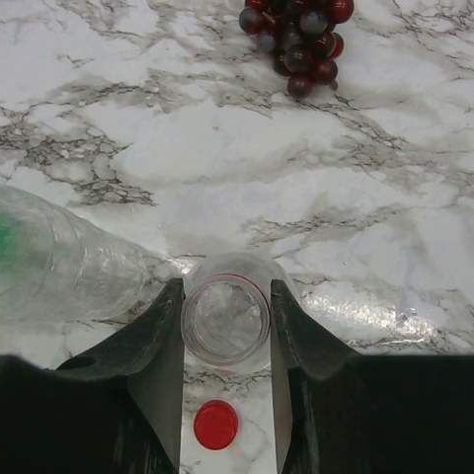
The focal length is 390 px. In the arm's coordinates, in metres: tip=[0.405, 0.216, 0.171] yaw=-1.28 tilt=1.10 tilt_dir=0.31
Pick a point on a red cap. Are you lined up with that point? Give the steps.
Red cap: pixel (216, 424)
Spot straight below the gripper: (236, 297)
Error right in the picture ≈ -0.023 m
Error up in the picture ≈ -0.080 m
Picture right, in the arm's axes = (cos(yaw), sin(yaw)) = (cos(-1.28), sin(-1.28)) = (0.287, -0.958)
Picture up, in the arm's axes = (-sin(yaw), cos(yaw)) = (0.958, 0.287)
Move = error right × picture right + error up × picture up = -0.023 × (0.287, -0.958) + (-0.080) × (0.958, 0.287) = (-0.083, -0.001) m
Target = tip + move = (0.405, 0.216) + (-0.083, -0.001) = (0.322, 0.215) m
Length of the move = √((-0.083)² + (-0.001)²) = 0.083 m
Lined up (within 0.02 m)? 0.083 ≥ 0.02, so no
